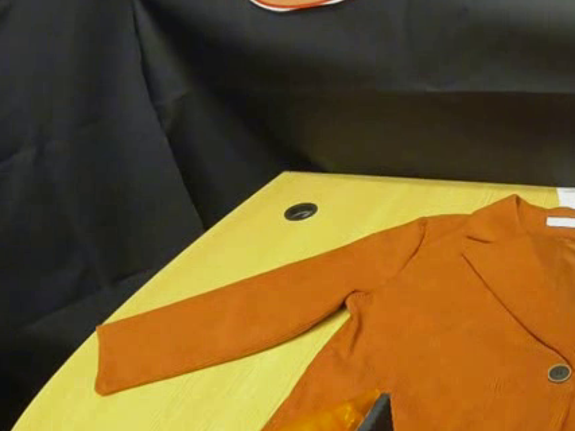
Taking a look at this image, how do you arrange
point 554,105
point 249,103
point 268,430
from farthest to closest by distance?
point 249,103
point 554,105
point 268,430

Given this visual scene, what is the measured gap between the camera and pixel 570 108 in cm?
45.3

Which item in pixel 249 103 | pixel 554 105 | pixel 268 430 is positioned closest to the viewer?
pixel 268 430

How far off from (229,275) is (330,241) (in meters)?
0.15

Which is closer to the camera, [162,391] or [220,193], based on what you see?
[162,391]

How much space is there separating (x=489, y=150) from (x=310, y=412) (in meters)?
0.48

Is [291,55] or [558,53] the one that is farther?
[291,55]

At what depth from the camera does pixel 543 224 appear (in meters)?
0.48

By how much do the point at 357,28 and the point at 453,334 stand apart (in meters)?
0.48

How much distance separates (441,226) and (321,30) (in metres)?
0.38

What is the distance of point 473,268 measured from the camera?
44.5 centimetres

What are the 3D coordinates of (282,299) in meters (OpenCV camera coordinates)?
(-0.010, 0.107, 0.495)

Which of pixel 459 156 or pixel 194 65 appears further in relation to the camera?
pixel 194 65

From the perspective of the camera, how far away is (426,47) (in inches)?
20.79

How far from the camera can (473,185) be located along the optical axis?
0.62 meters

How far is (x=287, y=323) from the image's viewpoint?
455 mm

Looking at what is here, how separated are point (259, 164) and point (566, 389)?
71.9 centimetres

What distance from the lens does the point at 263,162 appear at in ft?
2.83

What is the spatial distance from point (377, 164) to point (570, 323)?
0.47 meters

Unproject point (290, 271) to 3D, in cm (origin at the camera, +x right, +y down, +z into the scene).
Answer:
(0.2, 7.7, 54.2)

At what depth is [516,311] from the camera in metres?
0.36

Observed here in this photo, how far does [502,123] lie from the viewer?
52.7 cm

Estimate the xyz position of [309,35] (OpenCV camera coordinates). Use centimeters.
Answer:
(0.7, -30.8, 62.3)
